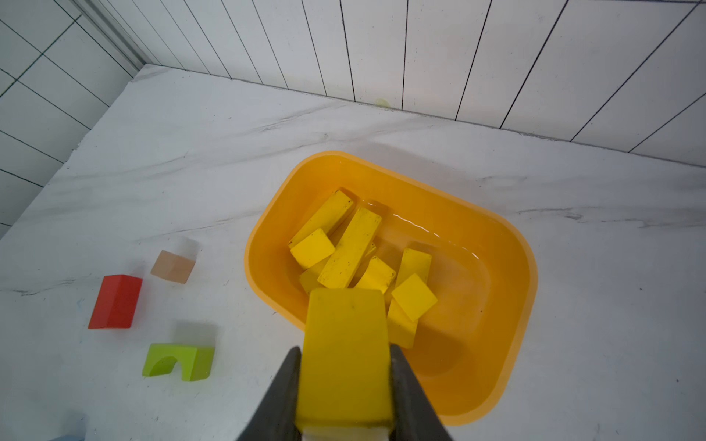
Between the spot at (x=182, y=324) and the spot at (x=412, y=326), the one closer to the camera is the spot at (x=412, y=326).
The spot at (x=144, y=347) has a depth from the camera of 11.9 inches.
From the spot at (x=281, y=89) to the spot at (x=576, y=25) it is 14.9 inches.
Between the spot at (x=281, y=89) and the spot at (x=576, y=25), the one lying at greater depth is the spot at (x=281, y=89).
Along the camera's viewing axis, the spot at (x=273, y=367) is 10.5 inches out.
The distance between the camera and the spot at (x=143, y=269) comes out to 13.5 inches.
